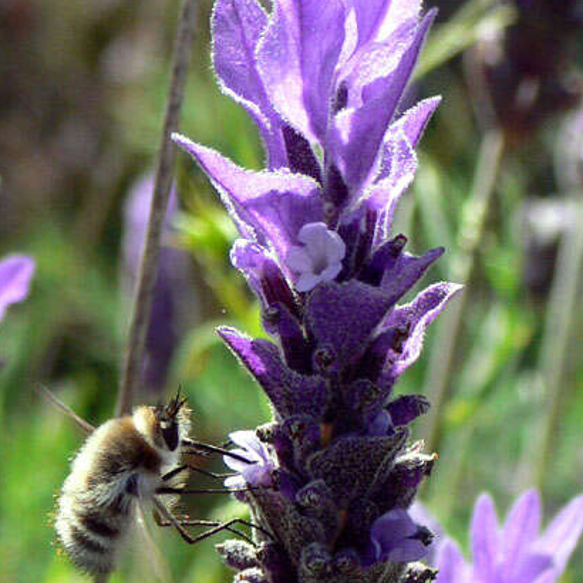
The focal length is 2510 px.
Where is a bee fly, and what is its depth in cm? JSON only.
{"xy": [120, 481], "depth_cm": 16.6}
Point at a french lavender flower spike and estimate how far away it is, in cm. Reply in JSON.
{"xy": [329, 292], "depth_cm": 13.1}
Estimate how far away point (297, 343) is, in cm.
13.5
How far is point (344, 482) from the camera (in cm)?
13.5
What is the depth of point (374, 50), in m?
0.130
